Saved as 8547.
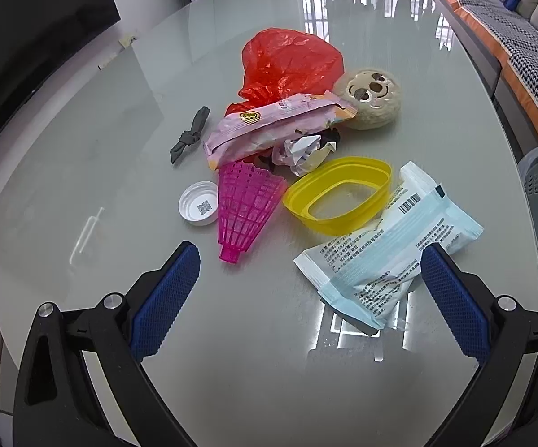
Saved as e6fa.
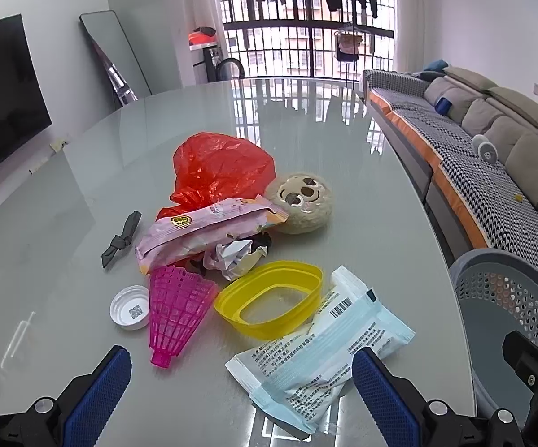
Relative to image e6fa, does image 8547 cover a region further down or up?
down

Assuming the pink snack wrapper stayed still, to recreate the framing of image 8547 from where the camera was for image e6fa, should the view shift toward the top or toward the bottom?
toward the bottom

